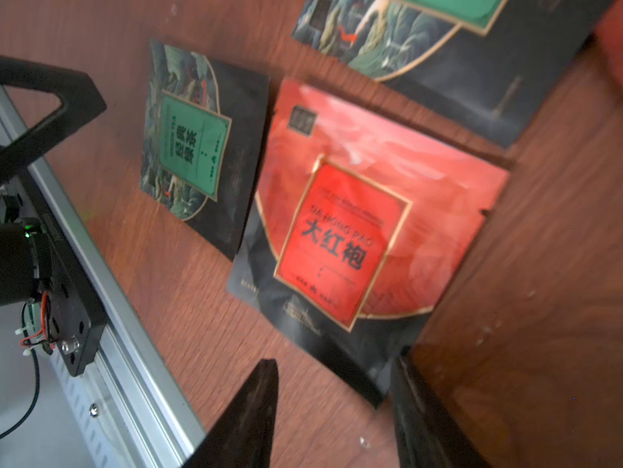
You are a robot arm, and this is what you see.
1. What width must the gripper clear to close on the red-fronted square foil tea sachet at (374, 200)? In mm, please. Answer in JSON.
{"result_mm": 81}
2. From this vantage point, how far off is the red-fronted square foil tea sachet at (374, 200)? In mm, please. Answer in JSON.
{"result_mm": 94}
